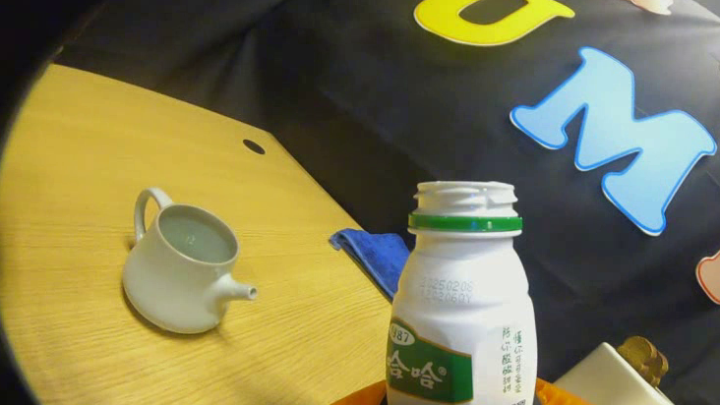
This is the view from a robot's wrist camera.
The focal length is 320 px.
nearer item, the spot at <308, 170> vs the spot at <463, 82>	The spot at <463, 82>.
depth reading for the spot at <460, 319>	7.8cm.
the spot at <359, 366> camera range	24.4cm.
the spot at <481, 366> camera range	7.4cm.
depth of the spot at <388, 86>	65.6cm.
